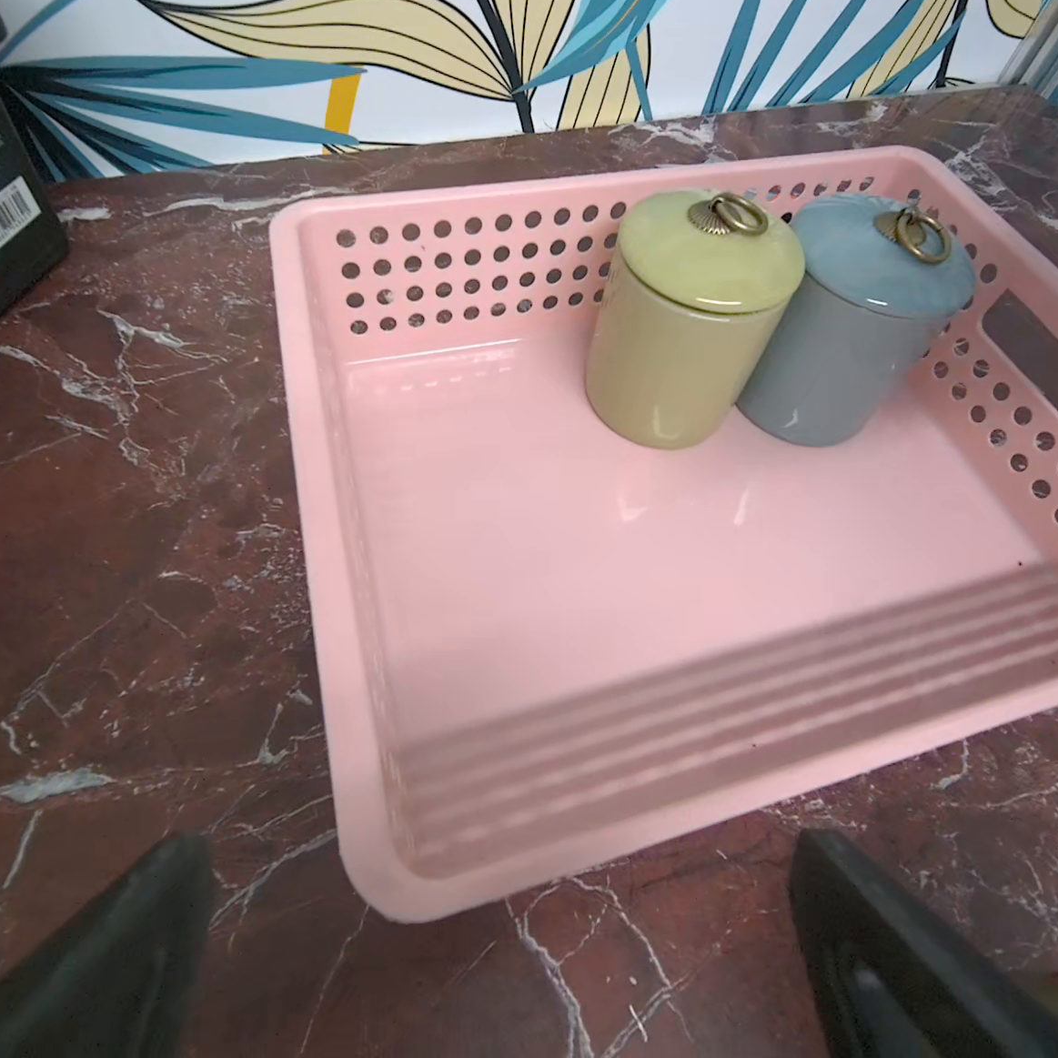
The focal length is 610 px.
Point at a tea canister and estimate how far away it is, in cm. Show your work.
Location: (710, 259)
Opposite edges: (611, 277), (759, 357)
Size in pixels = √((759 − 611)² + (357 − 277)²) = 168 px
Physical size ≈ 7.2 cm
Distance from the camera = focal length × physical size ÷ size in pixels = 610 × 7.2 ÷ 168 = 26.1 cm
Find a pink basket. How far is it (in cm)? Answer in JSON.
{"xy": [630, 639], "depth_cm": 25.8}
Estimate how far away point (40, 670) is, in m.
0.236
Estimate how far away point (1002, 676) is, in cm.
26.1
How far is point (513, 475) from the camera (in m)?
0.296
